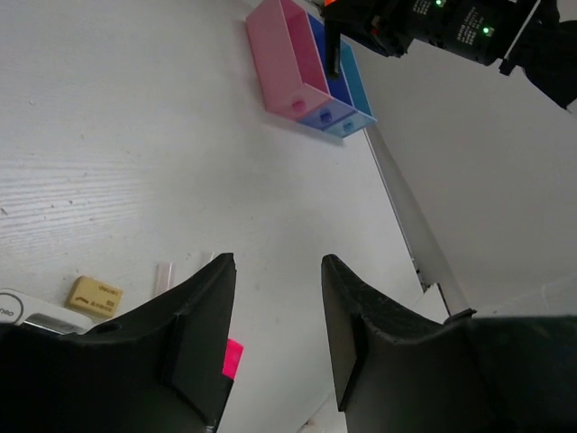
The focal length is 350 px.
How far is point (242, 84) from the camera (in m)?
0.496
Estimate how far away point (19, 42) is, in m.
0.284
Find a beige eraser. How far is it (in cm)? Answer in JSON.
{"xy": [94, 295], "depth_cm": 25.7}
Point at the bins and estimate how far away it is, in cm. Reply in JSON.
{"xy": [284, 54], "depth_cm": 49.9}
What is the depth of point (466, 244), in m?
0.782
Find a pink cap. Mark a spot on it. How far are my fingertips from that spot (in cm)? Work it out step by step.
Where the fingertips would meet: at (277, 260), depth ≈ 14.9 cm
Pink cap: at (233, 358), depth ≈ 32.7 cm
Forward = object depth − fingertip depth = 32.7 − 14.9 = 17.8 cm
Right of the fingertips ≈ -4.7 cm
Down from the fingertips ≈ 11.1 cm
Distance = √(forward² + right² + down²) = √(17.8² + (-4.7)² + 11.1²) = 21.5 cm
